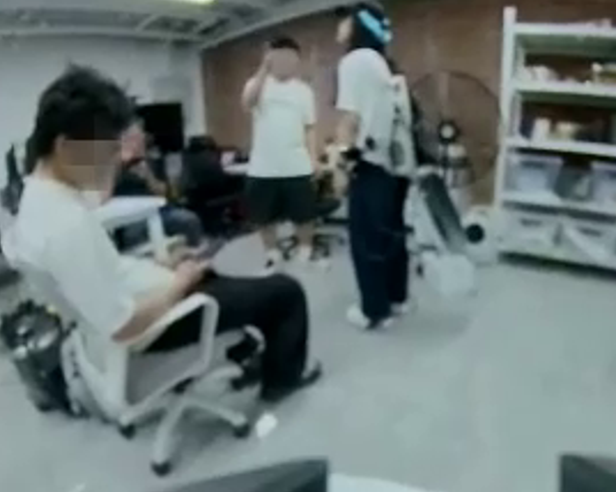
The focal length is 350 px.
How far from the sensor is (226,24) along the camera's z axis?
4.76 m

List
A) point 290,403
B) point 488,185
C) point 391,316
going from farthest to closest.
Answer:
point 488,185 > point 391,316 > point 290,403

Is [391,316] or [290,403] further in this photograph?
[391,316]

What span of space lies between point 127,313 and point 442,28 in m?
3.81

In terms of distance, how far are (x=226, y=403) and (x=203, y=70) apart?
5129 mm

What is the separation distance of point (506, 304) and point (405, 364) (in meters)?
0.91

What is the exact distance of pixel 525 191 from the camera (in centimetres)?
237.9

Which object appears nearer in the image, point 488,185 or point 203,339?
point 203,339

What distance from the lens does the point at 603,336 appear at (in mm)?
1429

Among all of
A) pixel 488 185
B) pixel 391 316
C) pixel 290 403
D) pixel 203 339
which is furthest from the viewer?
pixel 488 185

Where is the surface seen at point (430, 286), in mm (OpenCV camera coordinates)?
(864, 284, 2383)

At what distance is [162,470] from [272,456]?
0.42 metres

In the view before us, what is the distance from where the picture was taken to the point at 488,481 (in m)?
0.89

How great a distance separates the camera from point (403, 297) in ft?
6.79

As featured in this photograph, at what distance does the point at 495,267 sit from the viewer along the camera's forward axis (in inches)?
99.71

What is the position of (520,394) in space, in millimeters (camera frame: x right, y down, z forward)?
(884, 652, 1222)

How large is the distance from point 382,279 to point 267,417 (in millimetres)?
921

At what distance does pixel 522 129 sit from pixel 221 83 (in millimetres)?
4230

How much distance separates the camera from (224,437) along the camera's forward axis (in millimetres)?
1342

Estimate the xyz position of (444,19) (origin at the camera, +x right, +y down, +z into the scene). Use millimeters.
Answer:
(1239, -2448, 3212)

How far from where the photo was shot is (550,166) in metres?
2.21

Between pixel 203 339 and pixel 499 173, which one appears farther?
pixel 499 173

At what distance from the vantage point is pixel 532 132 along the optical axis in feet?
7.41
